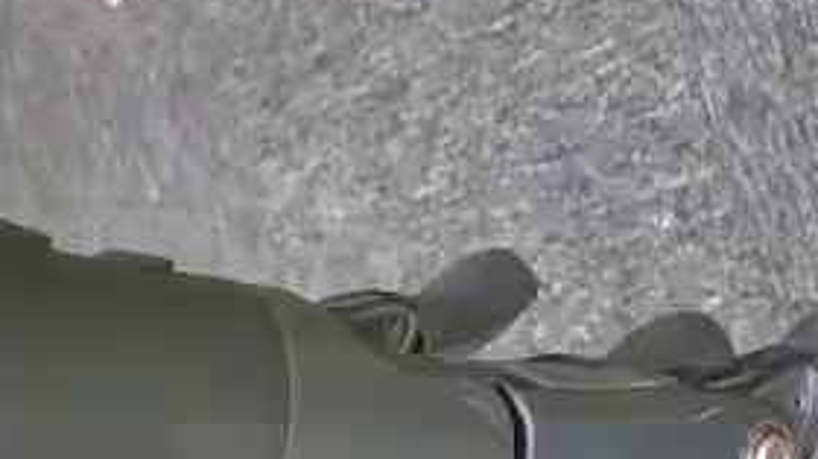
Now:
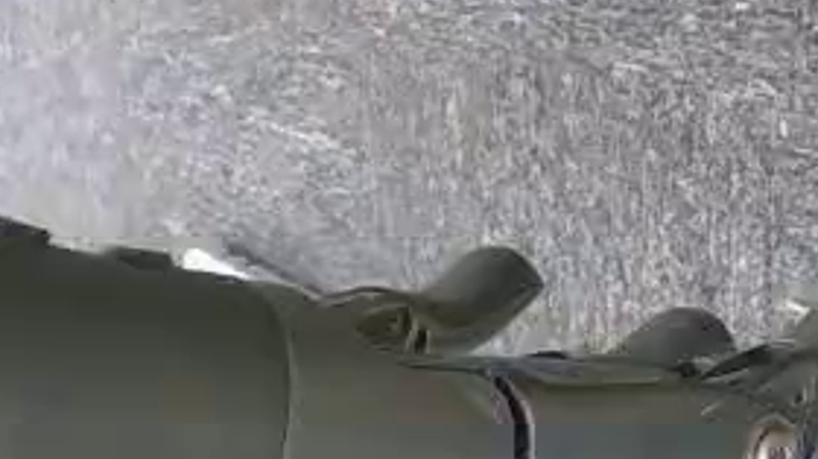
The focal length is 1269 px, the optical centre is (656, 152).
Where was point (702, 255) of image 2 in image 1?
out of view
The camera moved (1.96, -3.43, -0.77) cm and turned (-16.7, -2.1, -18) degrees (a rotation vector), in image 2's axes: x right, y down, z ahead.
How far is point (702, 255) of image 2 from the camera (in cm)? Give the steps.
In image 1: out of view, so can't triangulate
Depth: about 91.6 cm
